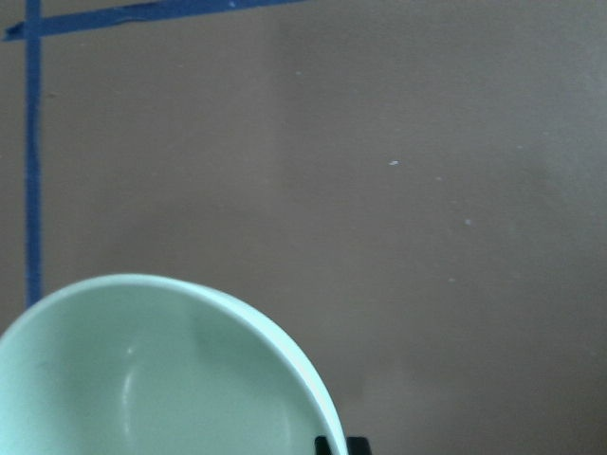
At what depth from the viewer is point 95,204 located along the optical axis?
0.225 metres

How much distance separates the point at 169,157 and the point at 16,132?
0.093 metres

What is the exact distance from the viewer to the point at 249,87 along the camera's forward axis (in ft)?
0.686

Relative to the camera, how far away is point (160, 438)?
19.0 cm

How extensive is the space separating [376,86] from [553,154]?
8.0 cm

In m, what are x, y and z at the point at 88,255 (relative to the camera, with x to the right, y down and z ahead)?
(-0.111, 0.015, 0.226)

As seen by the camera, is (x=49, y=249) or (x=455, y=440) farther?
(x=49, y=249)

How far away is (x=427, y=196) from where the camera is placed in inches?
7.51

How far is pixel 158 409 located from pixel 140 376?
16 millimetres

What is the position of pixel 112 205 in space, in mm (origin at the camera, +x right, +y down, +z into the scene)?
(-98, -11, 223)

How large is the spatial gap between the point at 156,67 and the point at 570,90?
190 mm

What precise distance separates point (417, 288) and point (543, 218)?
59 millimetres

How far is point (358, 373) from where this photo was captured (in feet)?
0.639

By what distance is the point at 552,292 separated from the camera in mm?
179

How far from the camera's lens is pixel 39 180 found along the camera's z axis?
9.17 inches

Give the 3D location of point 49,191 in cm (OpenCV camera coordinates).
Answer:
(-13.5, -1.8, 23.2)

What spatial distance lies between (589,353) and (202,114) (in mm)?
199

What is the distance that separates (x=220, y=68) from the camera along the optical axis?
0.697ft

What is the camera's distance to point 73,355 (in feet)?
0.576

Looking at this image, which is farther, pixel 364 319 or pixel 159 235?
pixel 159 235
